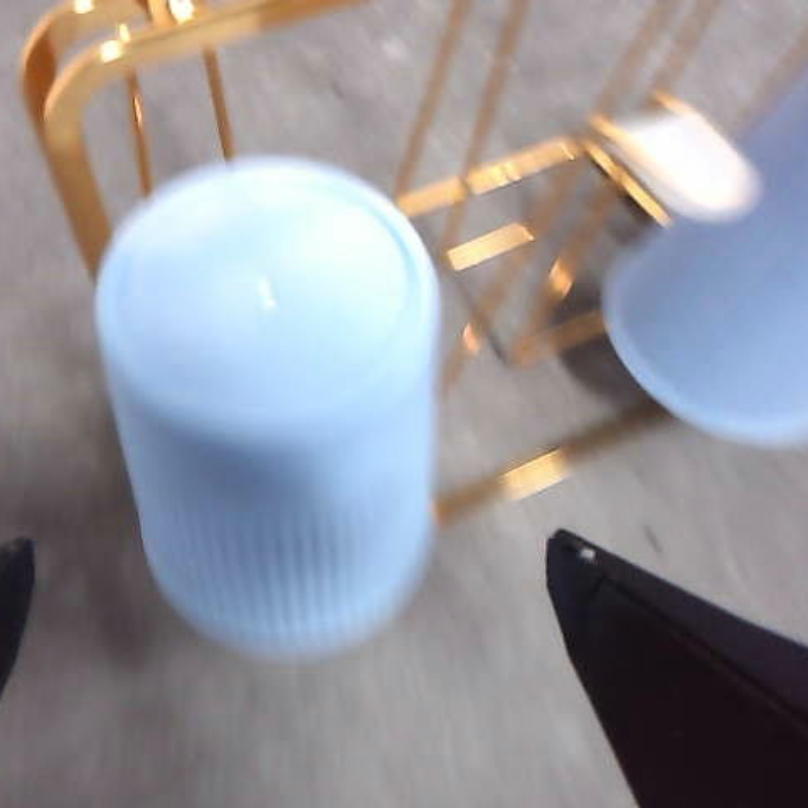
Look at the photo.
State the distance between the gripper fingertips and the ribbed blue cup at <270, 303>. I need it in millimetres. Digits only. 45
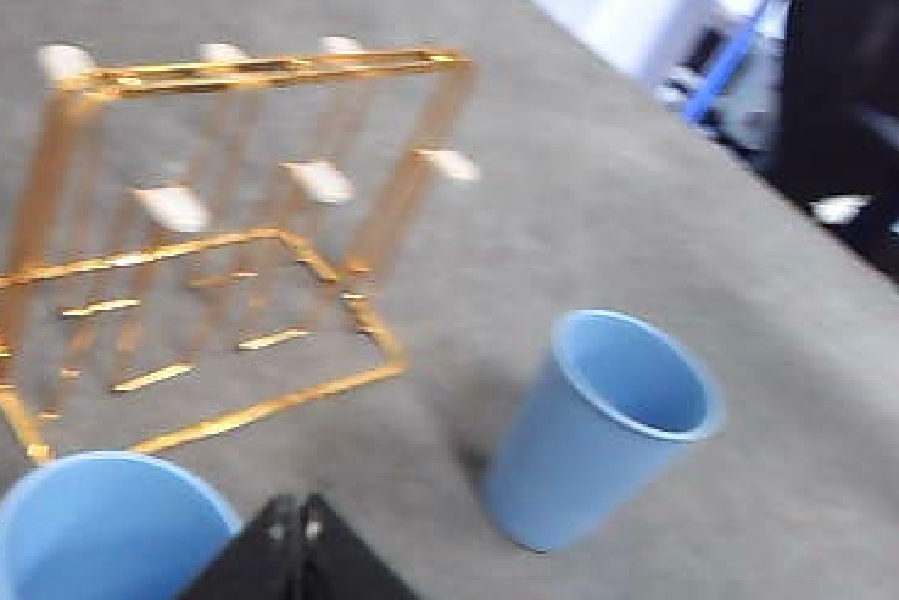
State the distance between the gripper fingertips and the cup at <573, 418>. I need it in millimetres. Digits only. 382
